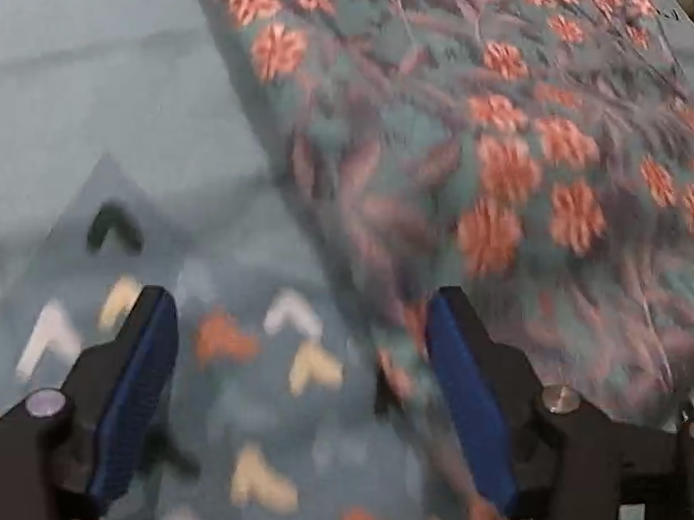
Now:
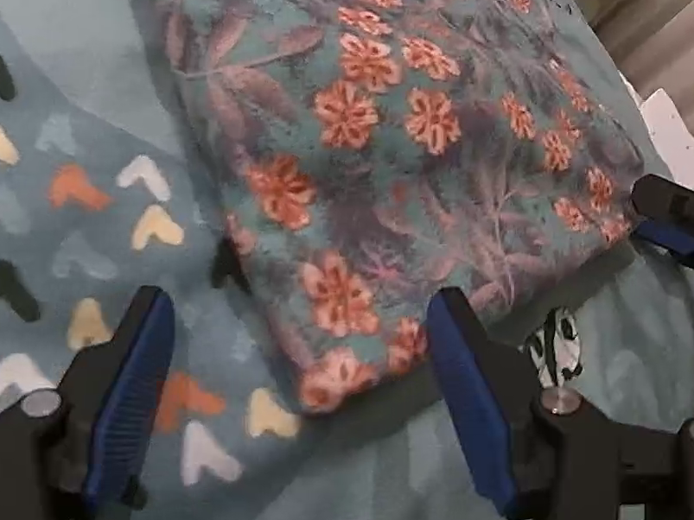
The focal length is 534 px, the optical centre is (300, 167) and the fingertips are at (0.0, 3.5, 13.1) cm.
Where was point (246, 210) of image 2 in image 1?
[402, 352]
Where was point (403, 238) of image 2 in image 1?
[556, 347]
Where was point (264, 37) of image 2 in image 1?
[400, 163]
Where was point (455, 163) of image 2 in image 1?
[601, 256]
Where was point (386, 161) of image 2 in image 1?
[532, 275]
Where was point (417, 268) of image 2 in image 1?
[579, 373]
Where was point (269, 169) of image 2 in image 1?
[419, 305]
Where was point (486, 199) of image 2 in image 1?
[632, 282]
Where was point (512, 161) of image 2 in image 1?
[656, 235]
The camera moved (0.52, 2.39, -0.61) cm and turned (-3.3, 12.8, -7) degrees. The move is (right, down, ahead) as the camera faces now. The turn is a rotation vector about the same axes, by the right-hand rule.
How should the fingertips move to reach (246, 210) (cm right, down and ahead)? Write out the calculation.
Match in image 1: (402, 352)
Lens distortion: too large to triangulate
Depth by eye ≈ 12.7 cm
Right of the camera = (x - centre x) · depth / focal length = (246 - 300) · 12.7 / 534 = -1.3 cm
Down from the camera = (y - centre y) · depth / focal length = (210 - 167) · 12.7 / 534 = 1.0 cm
Offset = (right, down, depth) - fingertips = (-1.3, 1.0, 12.7) - (0.0, 3.5, 13.1) = (-1.3, -2.5, -0.4) cm
Is that point where the fingertips would close? no
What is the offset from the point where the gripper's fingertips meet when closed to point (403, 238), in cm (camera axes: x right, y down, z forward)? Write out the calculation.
Match in image 1: (556, 347)
Lens distortion: too large to triangulate
Depth by eye ≈ 14.2 cm
Right of the camera = (x - centre x) · depth / focal length = (403 - 300) · 14.2 / 534 = 2.7 cm
Down from the camera = (y - centre y) · depth / focal length = (238 - 167) · 14.2 / 534 = 1.9 cm
Offset = (right, down, depth) - fingertips = (2.7, 1.9, 14.2) - (0.0, 3.5, 13.1) = (2.7, -1.6, 1.1) cm
Is that point where the fingertips would close? maybe
